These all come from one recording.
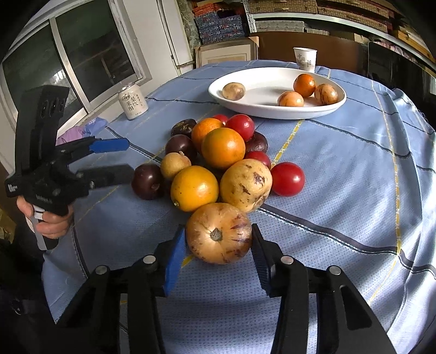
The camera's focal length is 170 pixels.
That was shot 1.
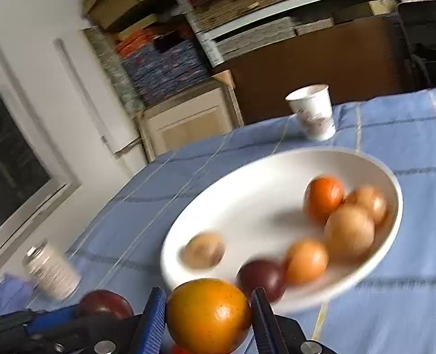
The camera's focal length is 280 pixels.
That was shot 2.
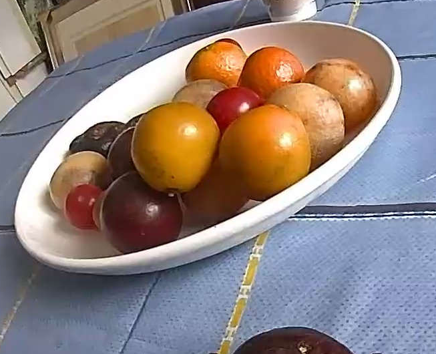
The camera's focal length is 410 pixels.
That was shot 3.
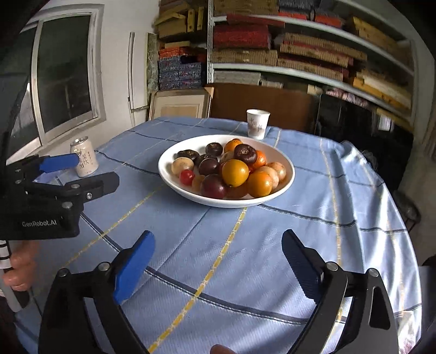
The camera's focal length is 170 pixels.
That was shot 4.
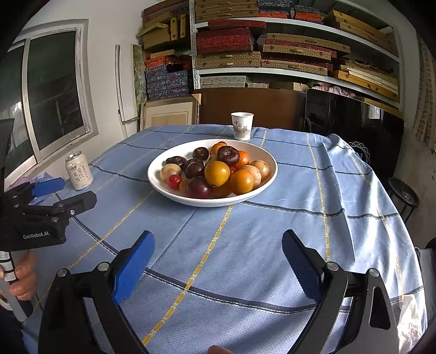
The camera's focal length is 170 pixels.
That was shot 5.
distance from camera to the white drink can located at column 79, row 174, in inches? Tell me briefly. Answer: Estimated at 12.3 inches.
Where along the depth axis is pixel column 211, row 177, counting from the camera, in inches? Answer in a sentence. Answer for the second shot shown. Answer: I'd say 20.5 inches.
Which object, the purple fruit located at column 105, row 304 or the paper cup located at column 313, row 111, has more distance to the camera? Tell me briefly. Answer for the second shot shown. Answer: The paper cup, by depth.
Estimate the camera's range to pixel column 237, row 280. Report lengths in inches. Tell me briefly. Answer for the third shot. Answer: About 7.0 inches from the camera.
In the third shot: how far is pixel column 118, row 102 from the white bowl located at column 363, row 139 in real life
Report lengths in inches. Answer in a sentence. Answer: I get 9.6 inches.
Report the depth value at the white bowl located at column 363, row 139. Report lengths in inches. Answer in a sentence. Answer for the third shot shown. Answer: The camera is 6.5 inches from the white bowl located at column 363, row 139.
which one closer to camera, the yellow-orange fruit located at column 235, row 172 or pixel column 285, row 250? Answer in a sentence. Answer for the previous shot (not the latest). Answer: Pixel column 285, row 250 is nearer the lens.
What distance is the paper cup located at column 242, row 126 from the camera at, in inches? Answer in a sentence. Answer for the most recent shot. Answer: The paper cup located at column 242, row 126 sits about 19.8 inches away.
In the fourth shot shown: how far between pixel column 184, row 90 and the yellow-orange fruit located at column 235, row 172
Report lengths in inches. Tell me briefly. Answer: Somewhere around 56.9 inches.
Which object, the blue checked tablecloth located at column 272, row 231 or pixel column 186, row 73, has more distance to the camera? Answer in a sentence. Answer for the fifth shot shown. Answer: That's pixel column 186, row 73.
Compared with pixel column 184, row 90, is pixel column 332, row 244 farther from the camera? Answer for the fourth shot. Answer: No.
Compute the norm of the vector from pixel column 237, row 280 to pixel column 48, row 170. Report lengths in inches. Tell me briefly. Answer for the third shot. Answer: Roughly 7.6 inches in a straight line.
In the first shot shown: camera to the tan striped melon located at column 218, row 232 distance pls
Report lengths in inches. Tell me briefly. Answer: Close to 4.3 inches.
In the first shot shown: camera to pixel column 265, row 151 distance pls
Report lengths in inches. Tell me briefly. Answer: Estimated at 7.0 inches.
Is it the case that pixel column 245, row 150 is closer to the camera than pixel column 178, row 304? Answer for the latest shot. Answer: No.
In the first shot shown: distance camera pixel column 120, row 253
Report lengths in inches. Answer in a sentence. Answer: I'd estimate 5.3 inches.
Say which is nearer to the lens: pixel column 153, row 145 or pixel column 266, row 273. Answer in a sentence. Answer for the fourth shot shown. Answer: Pixel column 266, row 273 is nearer the lens.
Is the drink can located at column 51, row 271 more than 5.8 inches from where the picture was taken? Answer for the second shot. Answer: Yes.
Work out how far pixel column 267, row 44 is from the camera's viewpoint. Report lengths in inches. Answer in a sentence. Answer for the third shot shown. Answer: The depth is 13.1 inches.
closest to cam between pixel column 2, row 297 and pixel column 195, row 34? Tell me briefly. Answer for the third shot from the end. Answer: Going with pixel column 2, row 297.
